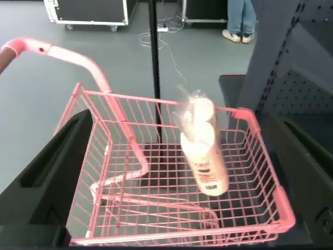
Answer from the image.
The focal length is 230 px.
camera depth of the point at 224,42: 8 feet
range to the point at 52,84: 6 feet
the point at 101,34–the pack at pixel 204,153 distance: 7 feet
